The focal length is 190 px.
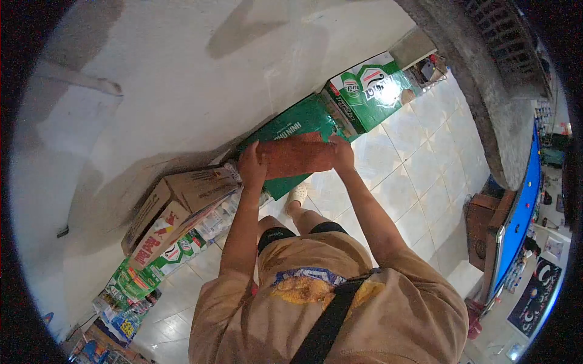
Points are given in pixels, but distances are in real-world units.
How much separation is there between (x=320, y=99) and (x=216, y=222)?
0.665m

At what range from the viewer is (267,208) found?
51.25 inches

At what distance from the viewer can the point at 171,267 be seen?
0.775 m

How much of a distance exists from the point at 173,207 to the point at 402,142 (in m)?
1.614

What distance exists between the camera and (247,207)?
0.454m

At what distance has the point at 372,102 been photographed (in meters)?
0.612

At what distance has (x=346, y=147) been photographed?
0.525 meters

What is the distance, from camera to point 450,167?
137.8 cm

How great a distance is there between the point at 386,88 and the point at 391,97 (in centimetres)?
4.2

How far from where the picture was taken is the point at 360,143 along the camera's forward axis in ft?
4.410

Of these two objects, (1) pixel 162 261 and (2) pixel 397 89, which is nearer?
(2) pixel 397 89

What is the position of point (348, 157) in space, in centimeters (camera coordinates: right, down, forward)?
(15.7, -7.9, 52.1)

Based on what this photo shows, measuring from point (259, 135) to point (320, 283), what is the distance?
52.5 cm

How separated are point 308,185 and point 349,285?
3.336 ft

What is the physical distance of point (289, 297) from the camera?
0.231 m

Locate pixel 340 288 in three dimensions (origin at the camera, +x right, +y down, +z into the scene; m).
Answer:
(0.079, 0.177, 0.276)

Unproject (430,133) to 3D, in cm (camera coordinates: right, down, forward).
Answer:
(125.7, -47.8, 133.9)

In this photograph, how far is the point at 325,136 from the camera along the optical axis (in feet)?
2.208

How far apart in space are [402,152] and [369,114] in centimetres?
95.6
